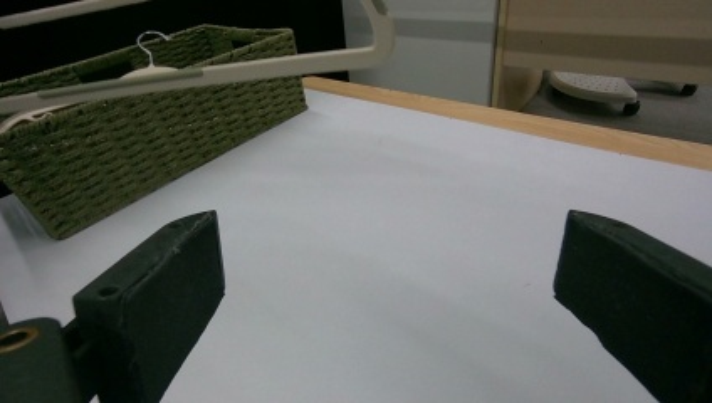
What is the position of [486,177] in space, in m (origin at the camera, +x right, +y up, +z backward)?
(0.136, 0.025, -0.378)

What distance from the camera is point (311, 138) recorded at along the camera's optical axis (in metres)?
0.506

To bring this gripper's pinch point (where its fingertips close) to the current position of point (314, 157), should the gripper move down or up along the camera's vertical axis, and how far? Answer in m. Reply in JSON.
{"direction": "up", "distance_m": 0.062}

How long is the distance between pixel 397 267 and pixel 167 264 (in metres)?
0.242

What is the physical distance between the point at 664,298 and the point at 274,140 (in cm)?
49.0

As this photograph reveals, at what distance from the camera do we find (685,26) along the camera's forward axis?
1044mm

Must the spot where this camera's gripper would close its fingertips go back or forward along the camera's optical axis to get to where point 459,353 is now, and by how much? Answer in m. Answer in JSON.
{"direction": "forward", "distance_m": 0.121}

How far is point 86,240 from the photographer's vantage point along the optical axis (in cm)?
38.2

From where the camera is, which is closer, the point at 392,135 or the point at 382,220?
the point at 382,220

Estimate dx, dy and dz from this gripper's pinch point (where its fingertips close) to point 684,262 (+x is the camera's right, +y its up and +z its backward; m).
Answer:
(0.052, -0.005, 0.045)

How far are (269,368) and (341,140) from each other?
0.315m

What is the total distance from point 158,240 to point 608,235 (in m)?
0.096

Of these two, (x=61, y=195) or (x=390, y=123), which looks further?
(x=390, y=123)

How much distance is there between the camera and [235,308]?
0.940 ft

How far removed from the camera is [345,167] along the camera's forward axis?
17.03 inches

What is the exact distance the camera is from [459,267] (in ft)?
0.948

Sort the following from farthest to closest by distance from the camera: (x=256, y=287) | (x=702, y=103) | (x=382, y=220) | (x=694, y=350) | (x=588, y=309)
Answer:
1. (x=702, y=103)
2. (x=382, y=220)
3. (x=256, y=287)
4. (x=588, y=309)
5. (x=694, y=350)

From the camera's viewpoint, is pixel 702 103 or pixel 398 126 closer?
pixel 398 126

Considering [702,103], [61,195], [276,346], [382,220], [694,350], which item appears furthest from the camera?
[702,103]

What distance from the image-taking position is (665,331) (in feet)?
0.220

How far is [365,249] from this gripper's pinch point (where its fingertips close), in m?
0.211

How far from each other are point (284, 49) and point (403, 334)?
16.97 inches

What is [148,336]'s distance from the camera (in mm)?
65

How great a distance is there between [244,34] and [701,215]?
61.7 cm

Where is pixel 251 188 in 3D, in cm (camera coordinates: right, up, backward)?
(-12.0, 1.4, -42.1)

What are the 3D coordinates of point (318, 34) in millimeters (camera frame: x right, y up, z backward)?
(-133, 599, -1305)

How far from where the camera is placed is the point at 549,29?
126.6cm
